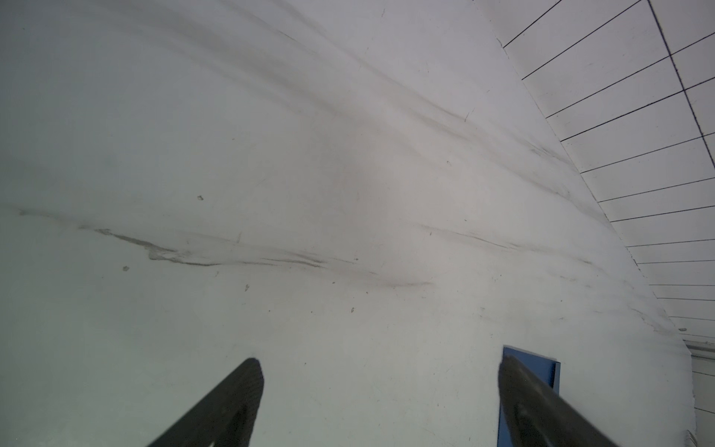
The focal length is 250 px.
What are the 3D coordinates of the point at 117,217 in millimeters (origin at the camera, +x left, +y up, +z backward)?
(129, 3, -128)

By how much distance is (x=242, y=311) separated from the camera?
151 mm

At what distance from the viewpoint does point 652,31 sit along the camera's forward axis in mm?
292

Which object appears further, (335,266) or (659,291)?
(659,291)

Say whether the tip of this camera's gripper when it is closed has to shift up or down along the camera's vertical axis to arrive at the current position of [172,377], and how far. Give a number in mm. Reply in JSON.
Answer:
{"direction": "down", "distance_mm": 24}

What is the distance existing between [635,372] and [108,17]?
2.646 ft

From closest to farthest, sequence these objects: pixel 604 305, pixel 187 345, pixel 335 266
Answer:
pixel 187 345
pixel 335 266
pixel 604 305

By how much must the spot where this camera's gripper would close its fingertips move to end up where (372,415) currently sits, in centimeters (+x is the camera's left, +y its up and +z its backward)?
(-0.2, -8.0, -8.8)

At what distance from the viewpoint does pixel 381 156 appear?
22.4cm

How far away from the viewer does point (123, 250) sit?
12.7 centimetres

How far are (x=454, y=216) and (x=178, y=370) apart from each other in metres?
0.245

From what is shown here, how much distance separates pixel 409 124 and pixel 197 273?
0.691 ft

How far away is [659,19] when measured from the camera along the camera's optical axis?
284mm

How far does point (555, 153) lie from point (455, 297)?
0.342m

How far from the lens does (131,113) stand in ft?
0.451

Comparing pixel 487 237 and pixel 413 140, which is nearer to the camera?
pixel 413 140

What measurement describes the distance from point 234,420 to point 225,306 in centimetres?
8.1

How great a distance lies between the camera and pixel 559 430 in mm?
62

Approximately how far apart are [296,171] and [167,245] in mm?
87

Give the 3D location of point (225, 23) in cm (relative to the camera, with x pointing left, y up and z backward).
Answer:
(9.8, 12.9, -17.1)

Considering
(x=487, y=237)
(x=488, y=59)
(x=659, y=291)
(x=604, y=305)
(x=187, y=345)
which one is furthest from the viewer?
(x=659, y=291)

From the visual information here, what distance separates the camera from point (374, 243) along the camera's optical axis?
0.677ft

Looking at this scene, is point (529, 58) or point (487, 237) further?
point (529, 58)

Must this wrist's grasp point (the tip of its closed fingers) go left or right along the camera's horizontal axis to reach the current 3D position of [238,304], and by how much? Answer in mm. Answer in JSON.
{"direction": "left", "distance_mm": 78}

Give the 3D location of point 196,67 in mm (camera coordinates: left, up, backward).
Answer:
(109, 93, -157)

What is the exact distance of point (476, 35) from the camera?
1.131ft

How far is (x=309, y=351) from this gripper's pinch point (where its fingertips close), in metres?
0.087
